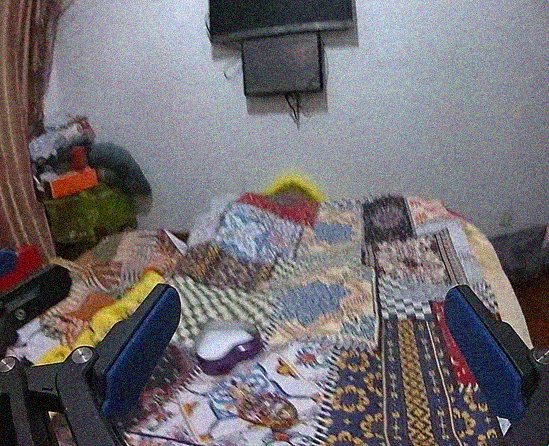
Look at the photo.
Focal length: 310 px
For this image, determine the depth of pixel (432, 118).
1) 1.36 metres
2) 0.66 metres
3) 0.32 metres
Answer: 1
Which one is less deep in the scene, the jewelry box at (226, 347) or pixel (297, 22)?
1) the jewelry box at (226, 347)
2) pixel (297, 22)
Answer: 1
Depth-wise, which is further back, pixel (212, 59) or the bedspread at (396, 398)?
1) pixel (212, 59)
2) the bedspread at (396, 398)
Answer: 1
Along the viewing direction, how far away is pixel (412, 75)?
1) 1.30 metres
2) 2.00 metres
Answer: 1
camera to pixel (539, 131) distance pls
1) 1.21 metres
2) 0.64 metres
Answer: 1
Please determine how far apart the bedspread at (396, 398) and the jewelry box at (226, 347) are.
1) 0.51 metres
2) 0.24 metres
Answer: 2
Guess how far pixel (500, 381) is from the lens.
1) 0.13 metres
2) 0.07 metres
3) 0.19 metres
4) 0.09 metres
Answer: 2
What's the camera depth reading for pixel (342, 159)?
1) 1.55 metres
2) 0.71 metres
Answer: 1
